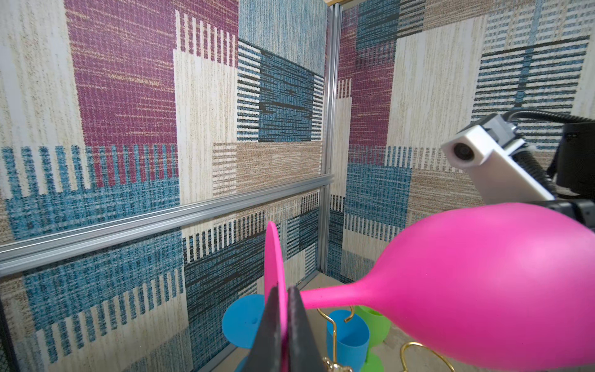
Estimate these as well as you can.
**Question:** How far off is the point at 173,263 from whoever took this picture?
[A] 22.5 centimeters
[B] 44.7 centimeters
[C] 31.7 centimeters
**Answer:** [B]

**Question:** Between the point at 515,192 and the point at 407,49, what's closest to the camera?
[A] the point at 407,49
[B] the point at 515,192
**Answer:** [B]

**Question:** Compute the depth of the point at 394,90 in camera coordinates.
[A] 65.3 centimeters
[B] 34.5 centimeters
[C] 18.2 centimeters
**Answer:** [A]

